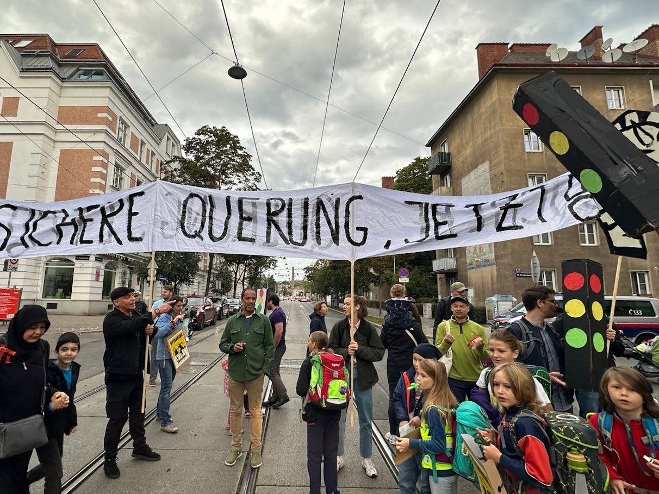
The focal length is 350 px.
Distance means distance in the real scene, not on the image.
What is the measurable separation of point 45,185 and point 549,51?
35.2 metres

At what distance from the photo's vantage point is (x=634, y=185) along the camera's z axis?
2.71 metres

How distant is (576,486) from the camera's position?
6.64ft

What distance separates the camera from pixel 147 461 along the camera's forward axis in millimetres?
3742

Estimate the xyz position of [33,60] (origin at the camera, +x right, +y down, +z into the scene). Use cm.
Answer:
(-2223, -1400, 2382)

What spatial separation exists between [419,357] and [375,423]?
2.70 meters

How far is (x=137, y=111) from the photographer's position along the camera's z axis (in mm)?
28829

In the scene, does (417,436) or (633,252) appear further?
(633,252)

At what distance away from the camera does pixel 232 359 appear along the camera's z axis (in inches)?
163

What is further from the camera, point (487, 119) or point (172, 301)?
point (487, 119)

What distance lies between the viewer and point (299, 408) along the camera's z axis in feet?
19.8

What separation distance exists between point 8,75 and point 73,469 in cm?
3159

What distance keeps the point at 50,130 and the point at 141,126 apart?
26.9 ft

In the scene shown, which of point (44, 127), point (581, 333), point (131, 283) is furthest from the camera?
point (131, 283)

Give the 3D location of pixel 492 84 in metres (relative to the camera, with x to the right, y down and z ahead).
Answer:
(10.68, -10.85, 25.05)

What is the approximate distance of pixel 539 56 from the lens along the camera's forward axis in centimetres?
2653

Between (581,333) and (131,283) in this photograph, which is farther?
(131,283)

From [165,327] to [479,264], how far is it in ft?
80.7

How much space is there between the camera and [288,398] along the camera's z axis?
248 inches

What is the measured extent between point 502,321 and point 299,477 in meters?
12.0

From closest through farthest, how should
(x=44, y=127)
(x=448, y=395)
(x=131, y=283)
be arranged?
1. (x=448, y=395)
2. (x=44, y=127)
3. (x=131, y=283)

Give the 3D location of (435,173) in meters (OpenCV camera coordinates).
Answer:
(9.08, -6.50, 32.34)

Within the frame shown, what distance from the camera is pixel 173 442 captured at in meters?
4.29
